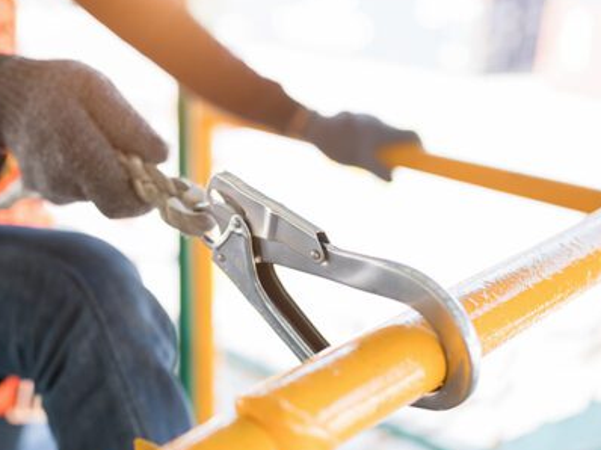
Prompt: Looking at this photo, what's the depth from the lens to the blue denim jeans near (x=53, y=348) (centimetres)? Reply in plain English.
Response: In camera coordinates, the blue denim jeans near (x=53, y=348) has a depth of 117.3 cm.

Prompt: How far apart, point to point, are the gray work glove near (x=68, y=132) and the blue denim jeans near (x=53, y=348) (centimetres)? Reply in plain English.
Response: The 3D distance between the gray work glove near (x=68, y=132) and the blue denim jeans near (x=53, y=348) comes to 21.1 cm.

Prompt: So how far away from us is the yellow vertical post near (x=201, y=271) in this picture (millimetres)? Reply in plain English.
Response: In this image, the depth of the yellow vertical post near (x=201, y=271) is roughly 1776 mm.

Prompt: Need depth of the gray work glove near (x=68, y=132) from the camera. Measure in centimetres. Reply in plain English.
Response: Relative to the camera, the gray work glove near (x=68, y=132) sits at a depth of 110.6 cm.

